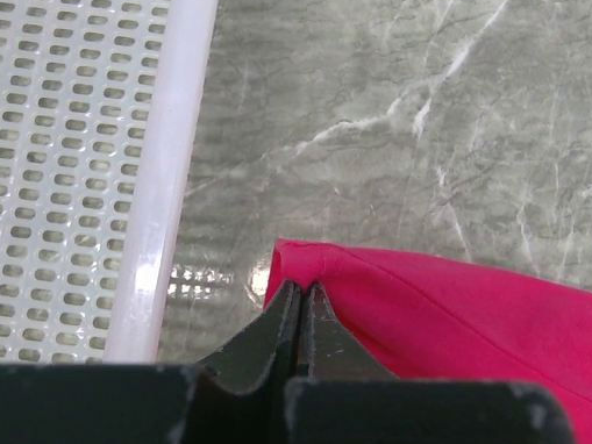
Prompt: How far does the camera sit from point (87,56) in cm? Reply in plain English.
Response: It's about 24.5 cm away.

Prompt: Depth estimate for point (192,301), please. Answer in cm. Reply in plain English.
Response: The camera is 22.8 cm from point (192,301).

Prompt: Does the gap between the lens and point (41,71) exceed 40 cm?
Response: no

Prompt: Who is nearer to the camera, point (321,338) or point (301,28)? Reply in plain English.
Response: It looks like point (321,338) is nearer.

Prompt: Is point (477,144) farther from the camera than point (242,437), or is it the other way around? Reply in plain English.
Response: Point (477,144), it's more distant.

Prompt: Distance, point (477,144) to point (87,56) in cm? Reply in plain English.
Response: Just about 21.0 cm.

Prompt: dist point (41,71) to point (301,28) in cm? Reply in plain English.
Response: It comes to 13.6 cm.

